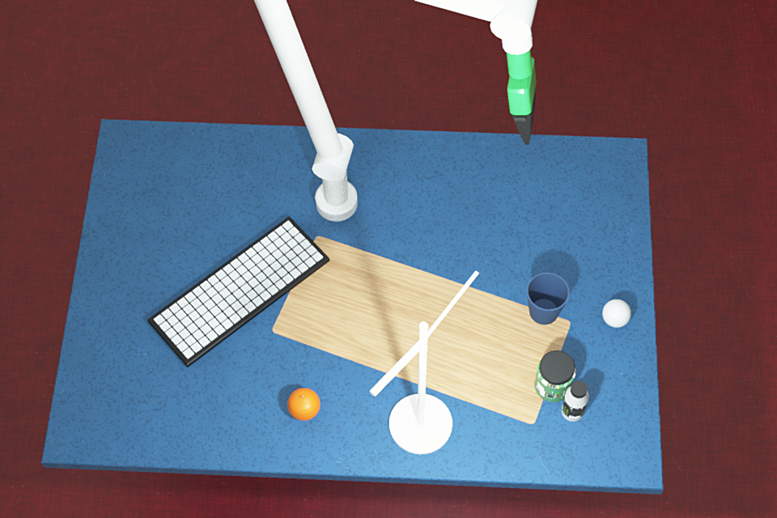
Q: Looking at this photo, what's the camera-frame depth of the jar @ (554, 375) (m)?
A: 2.57
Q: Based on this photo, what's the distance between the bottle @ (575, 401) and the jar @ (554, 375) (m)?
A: 0.06
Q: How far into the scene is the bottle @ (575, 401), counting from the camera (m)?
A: 2.55
